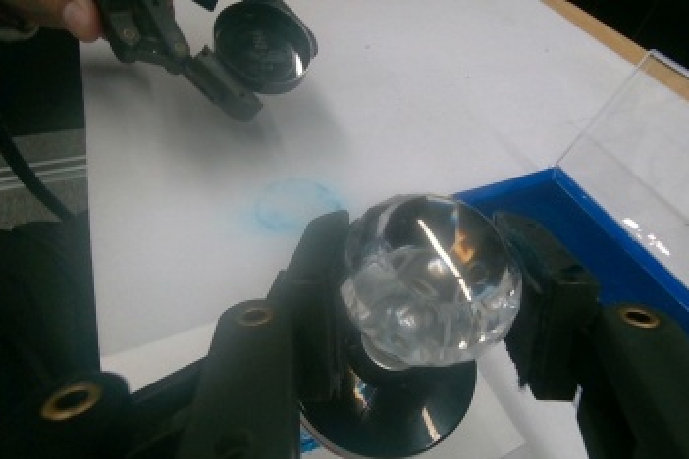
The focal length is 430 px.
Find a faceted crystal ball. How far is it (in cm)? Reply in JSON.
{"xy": [430, 289], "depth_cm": 8.1}
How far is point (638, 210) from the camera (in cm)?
28.7
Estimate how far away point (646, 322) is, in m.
0.070
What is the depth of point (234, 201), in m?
0.244
